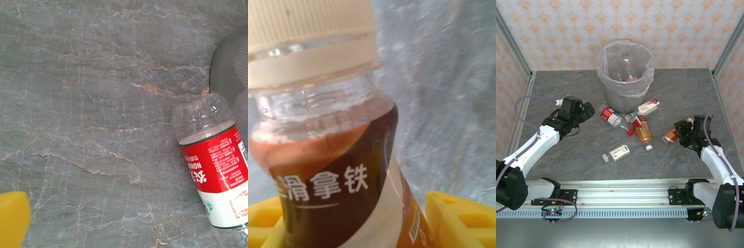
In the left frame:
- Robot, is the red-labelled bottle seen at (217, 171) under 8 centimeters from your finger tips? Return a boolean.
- False
